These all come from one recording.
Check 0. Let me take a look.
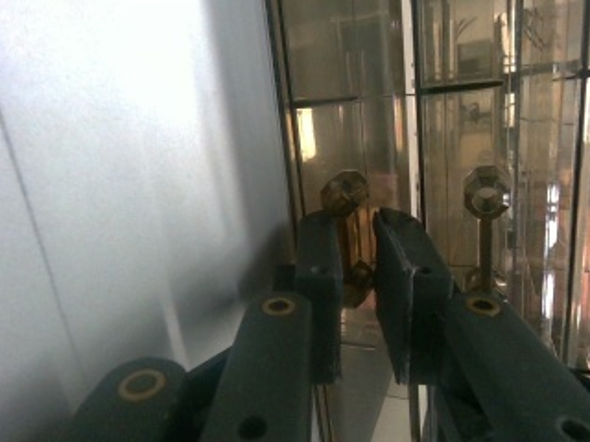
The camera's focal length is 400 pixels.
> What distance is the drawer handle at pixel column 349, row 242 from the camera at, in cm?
around 9.0 cm
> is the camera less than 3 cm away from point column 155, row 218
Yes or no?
no
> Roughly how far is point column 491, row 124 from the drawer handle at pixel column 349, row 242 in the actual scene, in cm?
around 3.8 cm
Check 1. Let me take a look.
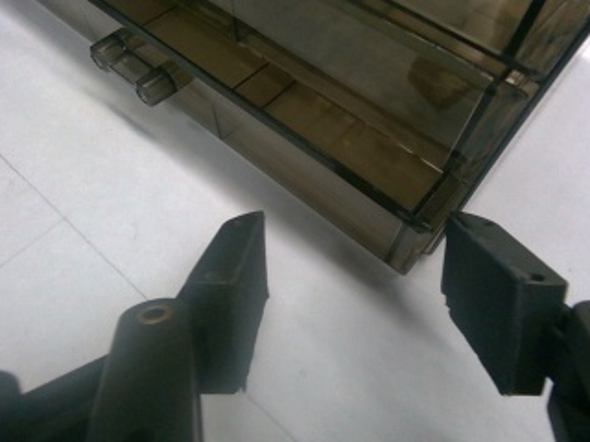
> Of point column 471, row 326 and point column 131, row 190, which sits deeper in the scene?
point column 131, row 190
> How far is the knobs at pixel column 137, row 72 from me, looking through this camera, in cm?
around 13.5 cm
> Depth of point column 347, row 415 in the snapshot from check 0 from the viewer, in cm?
around 11.4 cm
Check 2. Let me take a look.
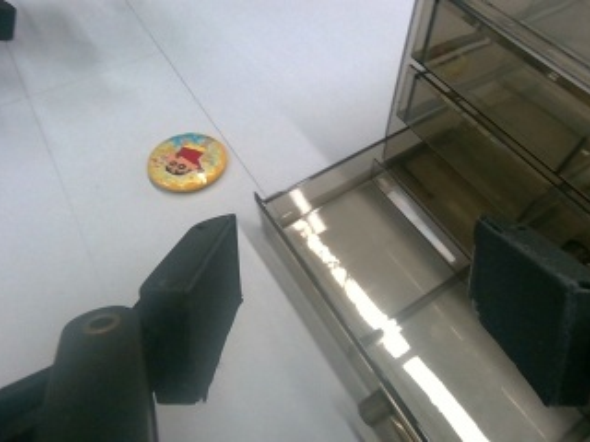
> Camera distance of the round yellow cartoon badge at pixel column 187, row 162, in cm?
around 22.8 cm
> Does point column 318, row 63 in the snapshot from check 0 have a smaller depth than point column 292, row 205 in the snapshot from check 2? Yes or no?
yes
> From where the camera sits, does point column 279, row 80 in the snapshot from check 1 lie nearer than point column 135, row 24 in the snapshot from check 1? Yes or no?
no
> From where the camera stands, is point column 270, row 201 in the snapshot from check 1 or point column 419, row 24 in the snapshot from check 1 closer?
point column 419, row 24 in the snapshot from check 1
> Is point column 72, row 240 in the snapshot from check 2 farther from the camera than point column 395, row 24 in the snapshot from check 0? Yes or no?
yes
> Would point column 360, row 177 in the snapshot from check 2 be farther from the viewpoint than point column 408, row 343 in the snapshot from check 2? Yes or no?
yes
